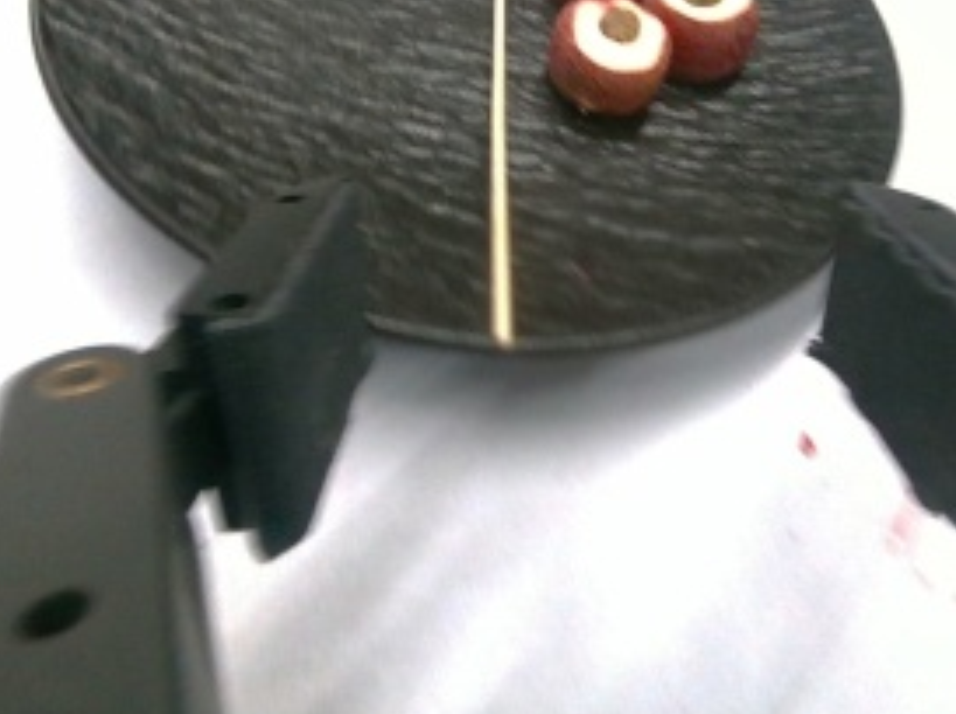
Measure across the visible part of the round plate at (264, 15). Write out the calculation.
Physical size ≈ 18.6 cm
Edges: (64, 117), (898, 117)
Size in pixels = 898 − 64 = 834 px
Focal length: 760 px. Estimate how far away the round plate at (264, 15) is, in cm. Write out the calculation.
Distance from the camera = focal length × physical size / size in pixels = 760 × 18.6 / 834 = 16.9 cm
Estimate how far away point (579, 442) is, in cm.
15.5
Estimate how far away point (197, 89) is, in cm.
16.3
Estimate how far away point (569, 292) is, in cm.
15.1
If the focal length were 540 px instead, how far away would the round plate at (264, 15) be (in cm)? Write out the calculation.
Distance from the camera = focal length × physical size / size in pixels = 540 × 18.6 / 834 = 12.0 cm
